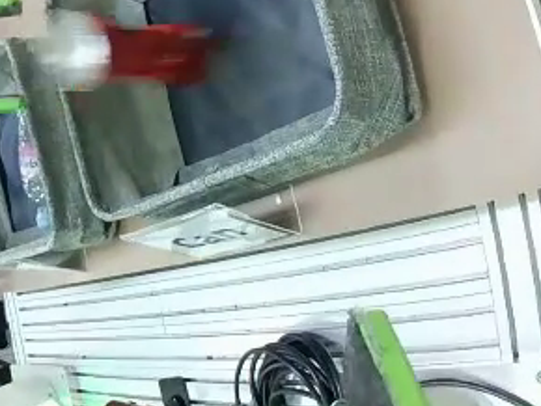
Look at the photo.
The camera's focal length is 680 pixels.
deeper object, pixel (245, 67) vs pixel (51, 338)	pixel (51, 338)
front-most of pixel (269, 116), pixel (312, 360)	pixel (269, 116)
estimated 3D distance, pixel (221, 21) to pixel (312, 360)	35 cm
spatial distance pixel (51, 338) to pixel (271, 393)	55 cm
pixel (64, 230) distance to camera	62 cm
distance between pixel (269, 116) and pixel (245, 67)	5 cm
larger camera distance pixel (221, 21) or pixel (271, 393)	pixel (271, 393)
